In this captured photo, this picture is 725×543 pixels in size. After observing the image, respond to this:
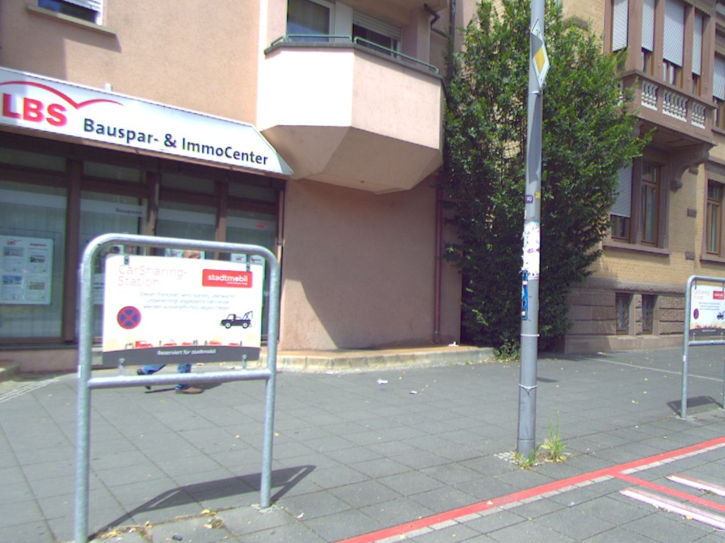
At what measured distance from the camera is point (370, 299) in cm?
1158

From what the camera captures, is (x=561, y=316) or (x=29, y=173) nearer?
(x=29, y=173)

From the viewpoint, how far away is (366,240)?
11.6 meters

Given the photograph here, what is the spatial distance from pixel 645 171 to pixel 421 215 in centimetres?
670

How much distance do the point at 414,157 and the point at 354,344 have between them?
3358 mm

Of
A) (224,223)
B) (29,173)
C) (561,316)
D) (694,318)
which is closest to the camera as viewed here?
(694,318)

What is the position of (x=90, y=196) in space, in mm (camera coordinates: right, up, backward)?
(-3789, 1008, -9563)

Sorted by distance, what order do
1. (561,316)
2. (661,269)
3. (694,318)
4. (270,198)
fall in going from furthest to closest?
(661,269), (561,316), (270,198), (694,318)

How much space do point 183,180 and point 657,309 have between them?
10980mm

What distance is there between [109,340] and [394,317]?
27.8 ft

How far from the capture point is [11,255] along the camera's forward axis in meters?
8.81

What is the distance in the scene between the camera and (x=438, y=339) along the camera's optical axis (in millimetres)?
12262

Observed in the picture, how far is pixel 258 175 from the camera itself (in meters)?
10.4

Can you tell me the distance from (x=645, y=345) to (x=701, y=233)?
401 centimetres

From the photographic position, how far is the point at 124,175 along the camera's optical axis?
387 inches

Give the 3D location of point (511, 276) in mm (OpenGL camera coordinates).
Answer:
(2807, -89, -11617)

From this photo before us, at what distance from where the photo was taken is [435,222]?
40.9 feet

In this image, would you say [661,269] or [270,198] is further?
[661,269]

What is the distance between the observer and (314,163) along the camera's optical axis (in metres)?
9.85

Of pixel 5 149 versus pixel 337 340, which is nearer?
pixel 5 149

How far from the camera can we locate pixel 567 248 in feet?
38.2

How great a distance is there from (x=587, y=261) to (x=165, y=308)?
10.1m

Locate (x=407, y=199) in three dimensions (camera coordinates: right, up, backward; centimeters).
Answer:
(88, 132, -1208)
